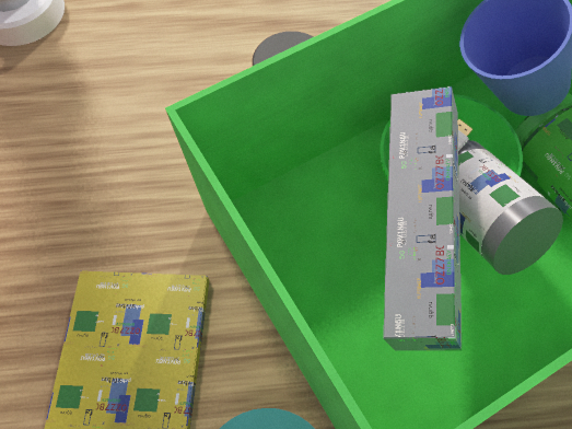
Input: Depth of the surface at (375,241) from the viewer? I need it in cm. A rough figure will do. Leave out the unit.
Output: 59
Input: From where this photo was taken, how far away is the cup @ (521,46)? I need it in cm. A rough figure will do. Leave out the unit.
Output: 56
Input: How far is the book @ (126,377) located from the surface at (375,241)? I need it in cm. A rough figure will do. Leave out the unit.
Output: 25
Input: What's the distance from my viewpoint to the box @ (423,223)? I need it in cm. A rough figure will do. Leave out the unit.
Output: 43
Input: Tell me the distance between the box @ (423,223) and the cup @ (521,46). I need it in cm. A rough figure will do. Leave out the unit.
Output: 25
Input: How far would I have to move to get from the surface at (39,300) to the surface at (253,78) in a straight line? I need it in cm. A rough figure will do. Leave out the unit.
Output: 29
